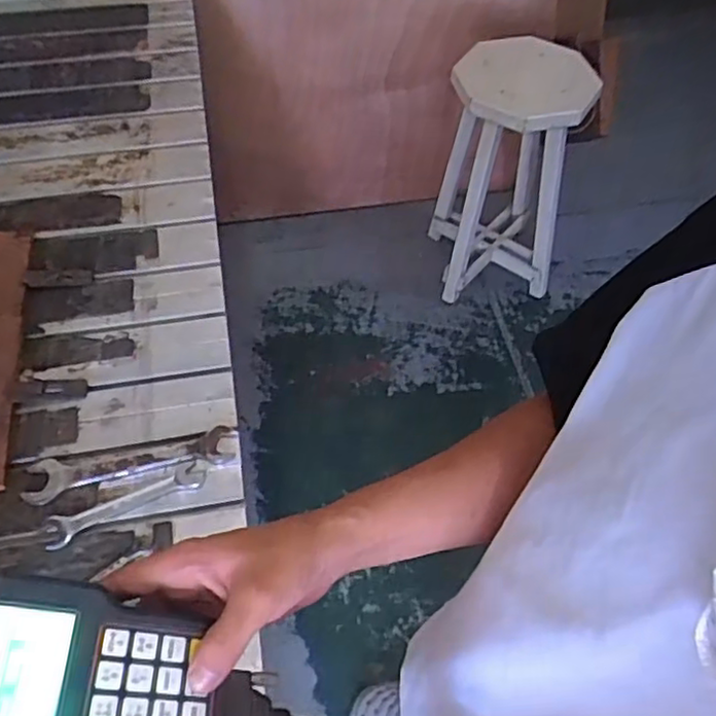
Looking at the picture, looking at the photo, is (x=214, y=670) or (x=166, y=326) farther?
(x=166, y=326)

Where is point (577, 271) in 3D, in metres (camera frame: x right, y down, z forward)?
(0.655, -0.259, 2.081)

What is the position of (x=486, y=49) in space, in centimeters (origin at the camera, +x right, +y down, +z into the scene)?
(30.9, -74.4, 168.4)

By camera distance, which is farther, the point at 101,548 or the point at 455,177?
the point at 455,177

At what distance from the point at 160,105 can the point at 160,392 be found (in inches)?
24.91

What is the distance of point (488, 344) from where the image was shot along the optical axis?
6.343 feet

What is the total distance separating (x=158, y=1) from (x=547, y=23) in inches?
48.19

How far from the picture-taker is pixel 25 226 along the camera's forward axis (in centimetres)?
111.2

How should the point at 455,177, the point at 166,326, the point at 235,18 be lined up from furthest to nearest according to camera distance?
1. the point at 455,177
2. the point at 235,18
3. the point at 166,326

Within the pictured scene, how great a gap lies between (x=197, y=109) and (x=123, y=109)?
0.13m

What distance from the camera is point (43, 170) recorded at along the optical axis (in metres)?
1.20

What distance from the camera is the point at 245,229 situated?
6.951ft

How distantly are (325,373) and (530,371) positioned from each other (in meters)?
0.55

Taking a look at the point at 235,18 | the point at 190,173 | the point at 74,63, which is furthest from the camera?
the point at 235,18

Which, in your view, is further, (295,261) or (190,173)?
(295,261)

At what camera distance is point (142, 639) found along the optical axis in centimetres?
37.6

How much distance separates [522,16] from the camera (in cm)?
206.5

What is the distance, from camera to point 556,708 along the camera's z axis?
0.34 metres

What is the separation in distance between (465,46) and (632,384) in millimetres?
1914

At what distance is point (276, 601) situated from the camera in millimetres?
392

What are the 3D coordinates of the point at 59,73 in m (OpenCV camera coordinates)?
(-0.583, -0.555, 1.361)

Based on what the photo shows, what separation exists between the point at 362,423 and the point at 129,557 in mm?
1022

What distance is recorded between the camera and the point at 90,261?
105.8 centimetres
